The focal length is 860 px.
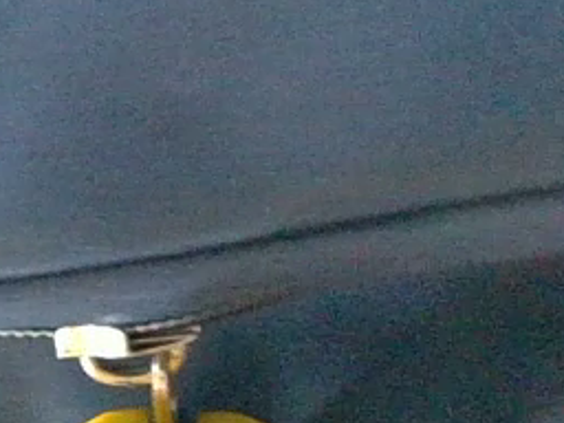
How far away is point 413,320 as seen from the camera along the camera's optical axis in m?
0.097

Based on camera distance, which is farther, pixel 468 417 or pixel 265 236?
pixel 468 417

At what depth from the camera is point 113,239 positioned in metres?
0.083

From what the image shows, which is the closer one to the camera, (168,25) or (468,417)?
(168,25)

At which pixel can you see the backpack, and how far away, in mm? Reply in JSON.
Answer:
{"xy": [232, 49], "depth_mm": 81}

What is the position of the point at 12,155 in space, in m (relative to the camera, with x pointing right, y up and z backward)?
(-0.026, 0.005, -0.081)

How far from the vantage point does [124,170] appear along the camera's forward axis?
0.269 ft

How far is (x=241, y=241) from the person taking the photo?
8.3 cm

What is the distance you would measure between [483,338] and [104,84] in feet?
0.165

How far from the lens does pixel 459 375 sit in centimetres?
10.2

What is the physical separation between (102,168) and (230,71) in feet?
0.051

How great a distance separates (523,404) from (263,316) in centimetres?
3.3

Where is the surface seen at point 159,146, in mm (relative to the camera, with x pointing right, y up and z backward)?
(-12, 6, -82)

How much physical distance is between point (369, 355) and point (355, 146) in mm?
28

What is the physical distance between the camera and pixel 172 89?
81 millimetres

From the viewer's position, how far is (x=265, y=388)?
0.100m

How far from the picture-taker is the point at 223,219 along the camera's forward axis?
0.270 ft
